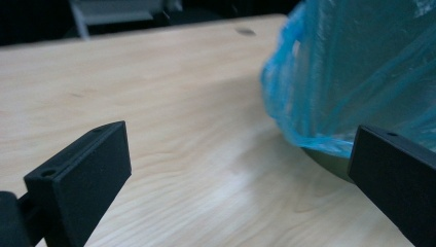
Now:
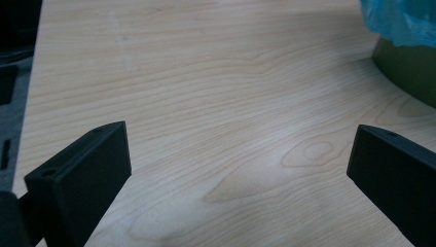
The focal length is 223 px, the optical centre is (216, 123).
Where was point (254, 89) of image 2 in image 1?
[177, 192]
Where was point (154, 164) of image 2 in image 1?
out of view
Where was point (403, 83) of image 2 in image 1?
[316, 158]
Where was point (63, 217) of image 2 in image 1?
on the gripper
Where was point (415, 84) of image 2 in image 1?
[325, 160]
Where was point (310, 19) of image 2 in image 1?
[234, 87]
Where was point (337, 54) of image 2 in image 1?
[259, 128]
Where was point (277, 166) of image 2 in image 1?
out of view
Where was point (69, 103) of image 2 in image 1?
out of view
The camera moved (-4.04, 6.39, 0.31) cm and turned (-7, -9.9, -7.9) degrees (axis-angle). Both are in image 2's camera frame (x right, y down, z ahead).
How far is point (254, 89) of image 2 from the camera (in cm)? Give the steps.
Same point in image 1: (177, 192)
Lens distortion: small
With the camera's turn undone = (177, 192) rotated by (7, 9.9, 7.9) degrees = (210, 159)
Shift in y = 159 - 89 = 70 px
Pixels from centre = 159 - 123 = 36 px
Depth = (focal length * move down - pixels from centre * move ahead) / shift = (223 * 6.39 - 36 * 0.31) / 70 = (1424.97 - 11.16) / 70 = 1413.81 / 70 = 20.2 cm
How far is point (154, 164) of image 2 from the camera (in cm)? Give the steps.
Same point in image 1: out of view, so can't triangulate
Depth by eye ≈ 14.3 cm
